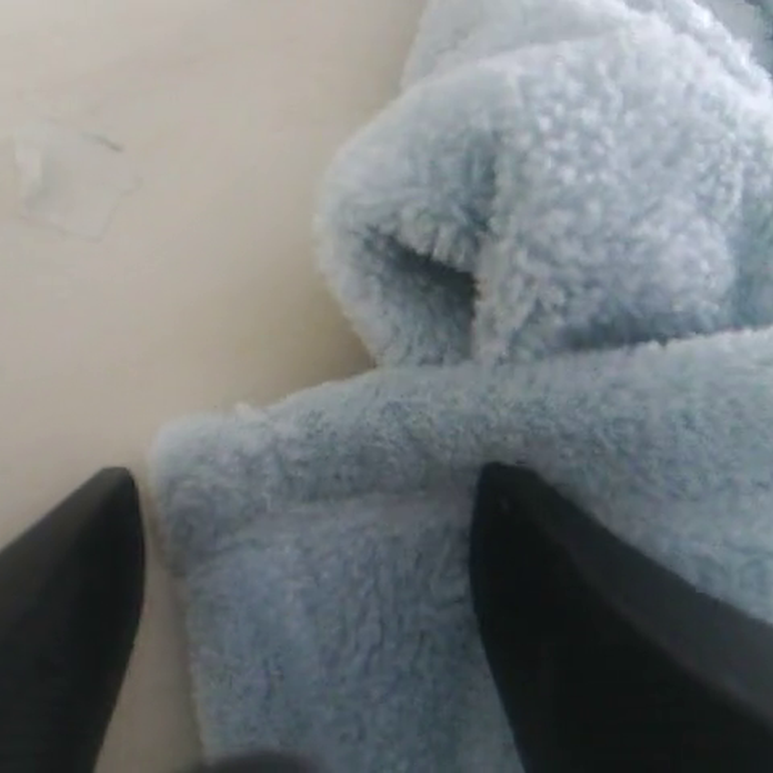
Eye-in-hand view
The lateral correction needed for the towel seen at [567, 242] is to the right.
